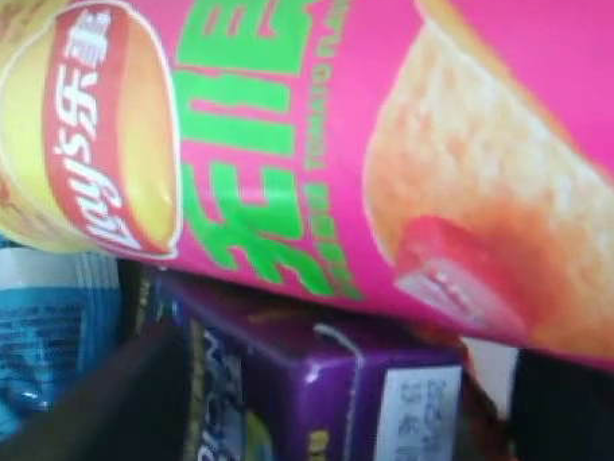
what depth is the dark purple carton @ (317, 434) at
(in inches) around 3.7 inches
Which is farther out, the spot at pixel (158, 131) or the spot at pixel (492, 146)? the spot at pixel (158, 131)
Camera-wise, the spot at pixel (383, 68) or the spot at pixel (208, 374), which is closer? the spot at pixel (383, 68)
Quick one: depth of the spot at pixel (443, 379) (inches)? around 3.9 inches
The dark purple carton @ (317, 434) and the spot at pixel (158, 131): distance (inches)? around 2.1 inches
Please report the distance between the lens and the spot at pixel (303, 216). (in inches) around 3.8 inches
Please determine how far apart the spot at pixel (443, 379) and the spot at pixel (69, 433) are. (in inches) around 2.0 inches
